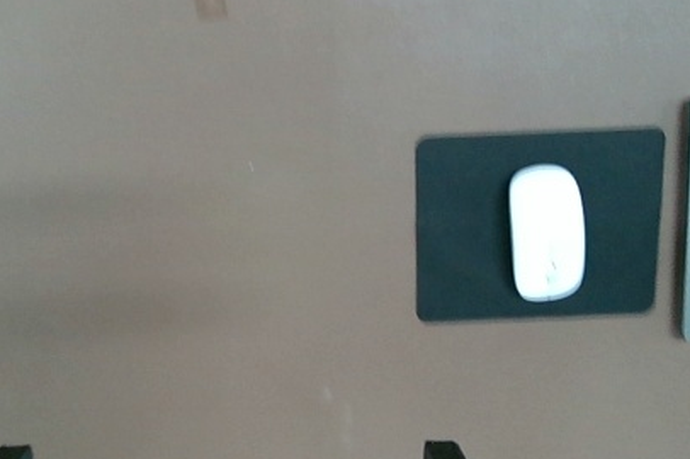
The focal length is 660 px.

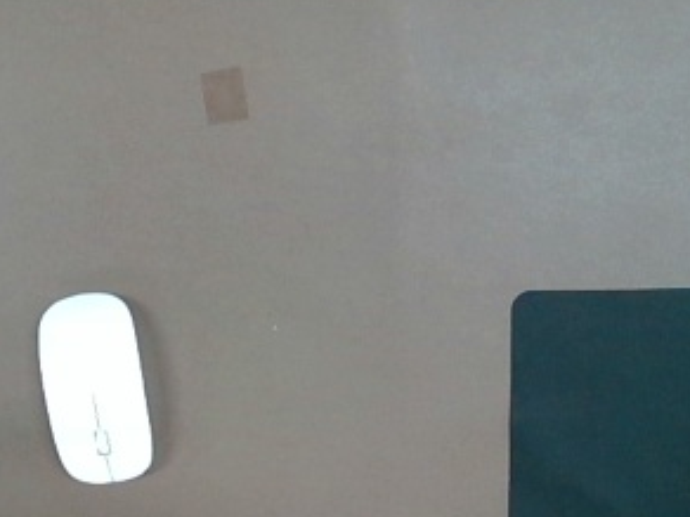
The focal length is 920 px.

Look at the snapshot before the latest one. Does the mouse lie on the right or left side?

right

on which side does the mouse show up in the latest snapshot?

left

